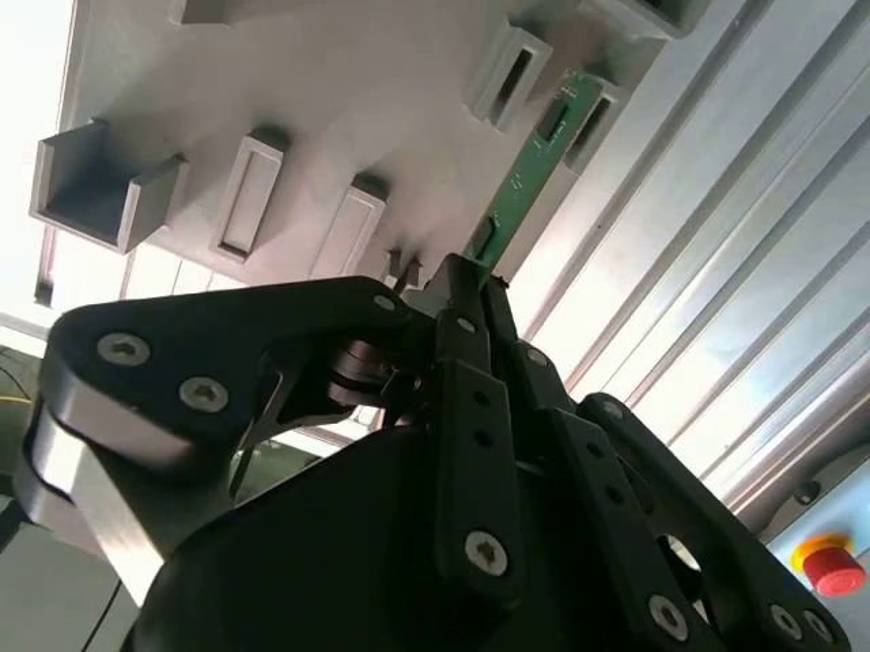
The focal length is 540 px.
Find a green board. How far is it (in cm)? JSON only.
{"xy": [575, 101], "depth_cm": 15.3}
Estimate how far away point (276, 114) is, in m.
0.227
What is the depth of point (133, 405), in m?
0.068
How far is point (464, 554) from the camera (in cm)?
6.4
